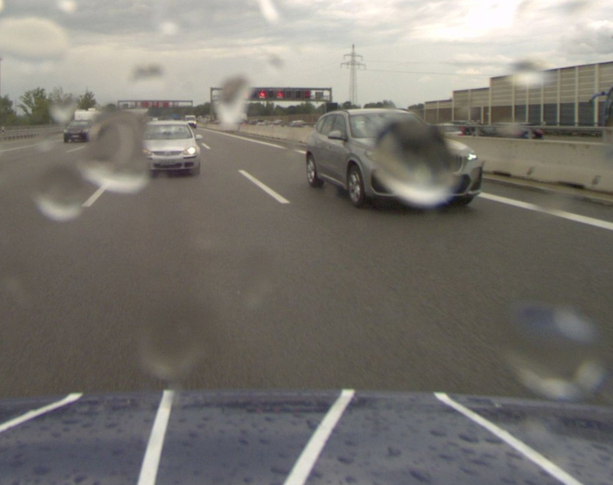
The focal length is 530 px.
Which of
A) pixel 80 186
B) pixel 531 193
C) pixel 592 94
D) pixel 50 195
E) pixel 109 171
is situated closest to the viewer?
pixel 50 195

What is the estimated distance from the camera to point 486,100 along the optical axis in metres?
62.1

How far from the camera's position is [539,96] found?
5403 cm

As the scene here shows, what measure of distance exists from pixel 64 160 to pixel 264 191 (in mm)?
12421

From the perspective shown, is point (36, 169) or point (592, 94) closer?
point (36, 169)

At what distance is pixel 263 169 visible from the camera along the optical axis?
1629 centimetres

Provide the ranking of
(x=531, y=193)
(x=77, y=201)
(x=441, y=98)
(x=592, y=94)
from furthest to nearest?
(x=441, y=98), (x=592, y=94), (x=531, y=193), (x=77, y=201)

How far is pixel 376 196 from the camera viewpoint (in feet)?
37.2

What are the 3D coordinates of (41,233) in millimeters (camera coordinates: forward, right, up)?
(7294, -3925, 48)

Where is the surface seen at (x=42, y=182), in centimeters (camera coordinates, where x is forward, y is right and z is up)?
(1282, -700, 140)

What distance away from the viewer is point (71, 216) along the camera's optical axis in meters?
8.49

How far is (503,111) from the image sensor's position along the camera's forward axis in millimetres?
58971

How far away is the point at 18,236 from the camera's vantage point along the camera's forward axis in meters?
7.07

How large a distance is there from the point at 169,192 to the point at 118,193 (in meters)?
1.17

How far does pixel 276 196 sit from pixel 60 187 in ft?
17.6

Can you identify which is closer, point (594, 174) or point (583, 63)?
point (594, 174)

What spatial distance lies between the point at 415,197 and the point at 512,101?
51.4m

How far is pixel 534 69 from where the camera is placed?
2130 inches

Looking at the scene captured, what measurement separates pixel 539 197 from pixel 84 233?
27.0 feet

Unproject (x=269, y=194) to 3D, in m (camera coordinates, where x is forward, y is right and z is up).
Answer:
(11.20, -0.88, 0.97)

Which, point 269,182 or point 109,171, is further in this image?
point 109,171

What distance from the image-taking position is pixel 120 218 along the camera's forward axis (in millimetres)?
8415

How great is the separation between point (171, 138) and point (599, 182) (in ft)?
35.7
